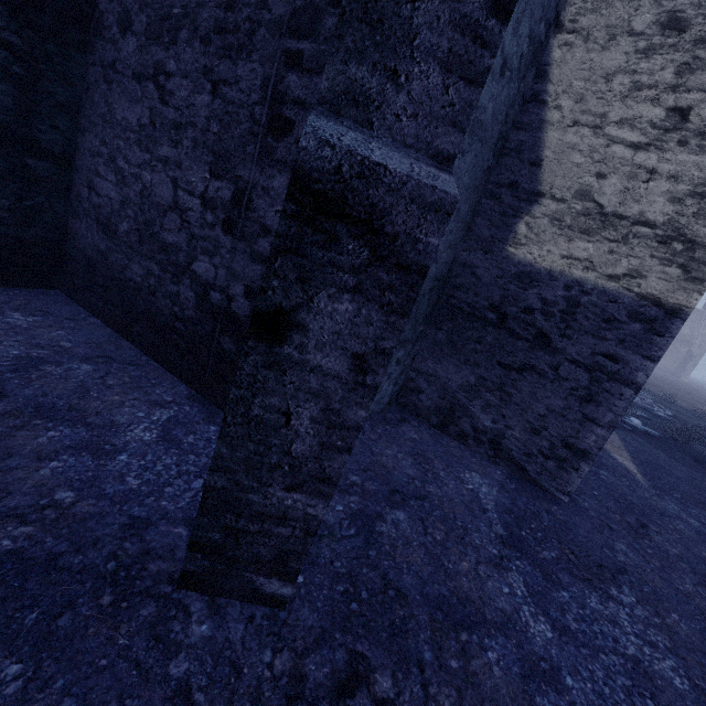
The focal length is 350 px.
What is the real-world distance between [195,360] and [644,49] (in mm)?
5632

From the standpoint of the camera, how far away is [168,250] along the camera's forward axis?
3.76 meters

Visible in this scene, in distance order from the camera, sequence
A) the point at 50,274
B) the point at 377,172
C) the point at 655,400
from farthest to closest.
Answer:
the point at 655,400, the point at 50,274, the point at 377,172

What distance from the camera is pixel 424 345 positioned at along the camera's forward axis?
5039mm

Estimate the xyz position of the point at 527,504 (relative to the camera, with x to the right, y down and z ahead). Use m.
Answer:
(1.99, 1.73, 4.03)

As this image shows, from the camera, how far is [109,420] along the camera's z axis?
2.91 metres

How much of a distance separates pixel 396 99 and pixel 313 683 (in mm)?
2634

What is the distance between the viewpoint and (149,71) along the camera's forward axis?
363 cm

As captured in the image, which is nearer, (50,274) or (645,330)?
(645,330)

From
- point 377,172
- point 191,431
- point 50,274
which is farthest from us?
point 50,274

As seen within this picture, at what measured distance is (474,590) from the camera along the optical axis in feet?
8.55

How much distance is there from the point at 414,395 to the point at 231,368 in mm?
2747

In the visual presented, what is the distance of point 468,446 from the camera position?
4.88 metres

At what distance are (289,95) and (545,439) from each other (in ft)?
15.0

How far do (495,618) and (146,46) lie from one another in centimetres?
599

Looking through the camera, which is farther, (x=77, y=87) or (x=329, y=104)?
(x=77, y=87)

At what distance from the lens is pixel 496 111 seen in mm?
3613

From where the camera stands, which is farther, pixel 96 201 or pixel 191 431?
pixel 96 201

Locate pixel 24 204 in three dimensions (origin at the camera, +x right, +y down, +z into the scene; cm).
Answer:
(-396, -179, 426)

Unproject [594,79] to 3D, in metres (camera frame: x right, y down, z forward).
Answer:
(2.62, -2.97, 3.84)

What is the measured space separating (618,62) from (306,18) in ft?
11.0

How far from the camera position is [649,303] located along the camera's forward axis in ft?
12.5

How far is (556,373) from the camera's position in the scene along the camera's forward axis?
4285mm
